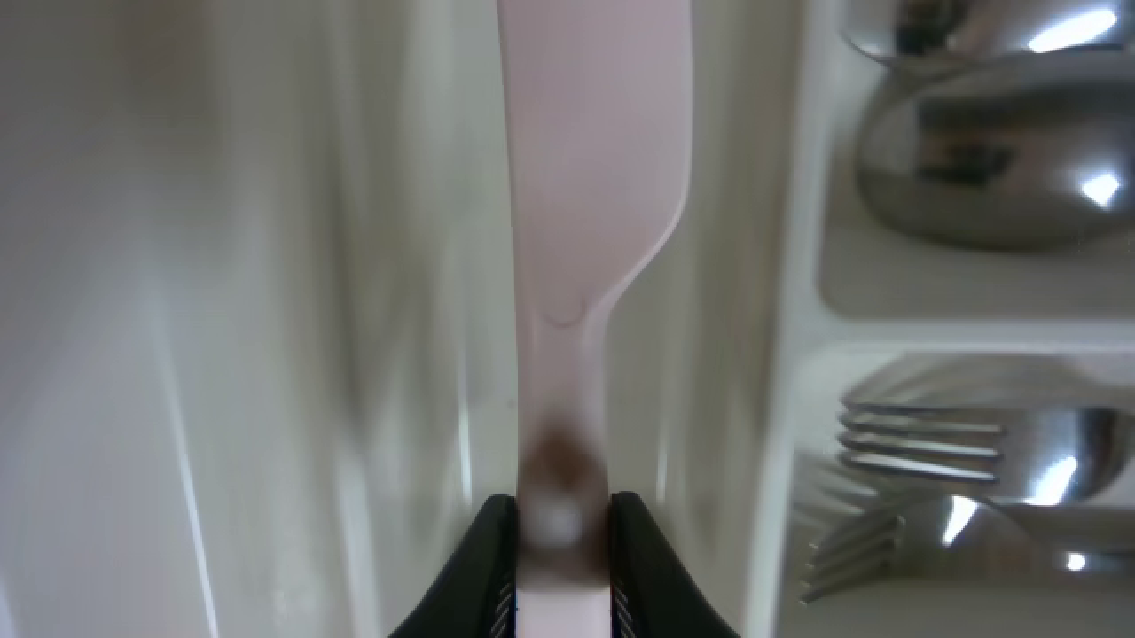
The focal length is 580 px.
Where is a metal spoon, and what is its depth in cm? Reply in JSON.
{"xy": [999, 153], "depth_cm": 12.6}
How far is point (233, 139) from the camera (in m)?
0.14
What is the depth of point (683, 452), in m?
0.15
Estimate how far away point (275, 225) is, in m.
0.15
